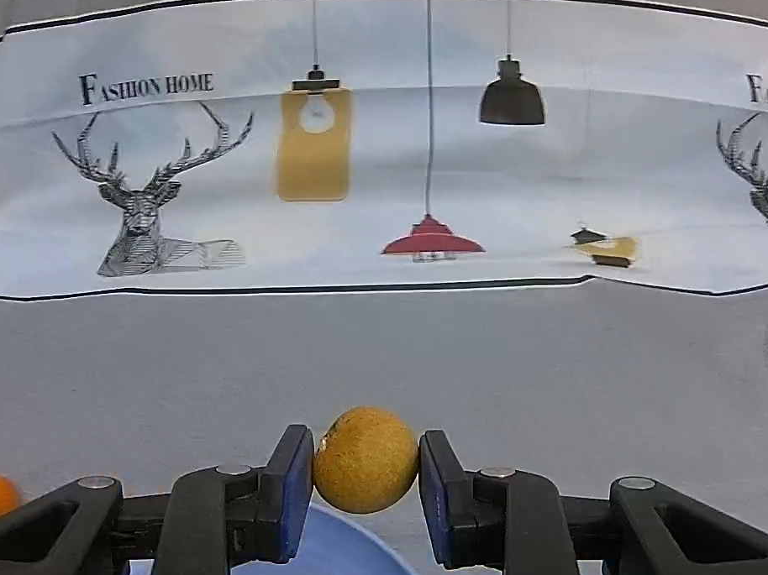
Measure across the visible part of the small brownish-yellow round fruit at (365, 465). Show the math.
True size ≈ 2.5 cm
Opposite edges: (365, 407), (365, 513)
Size in pixels = 513 - 407 = 106 px
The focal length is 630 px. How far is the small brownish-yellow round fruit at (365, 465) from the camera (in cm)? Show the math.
Distance from the camera = focal length * true size / size in pixels = 630 * 2.5 / 106 = 14.9 cm
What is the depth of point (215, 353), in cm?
41.3
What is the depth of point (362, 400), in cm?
37.8
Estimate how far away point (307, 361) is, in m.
0.408
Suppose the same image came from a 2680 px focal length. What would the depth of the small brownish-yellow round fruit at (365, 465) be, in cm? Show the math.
Distance from the camera = focal length * true size / size in pixels = 2680 * 2.5 / 106 = 63.2 cm
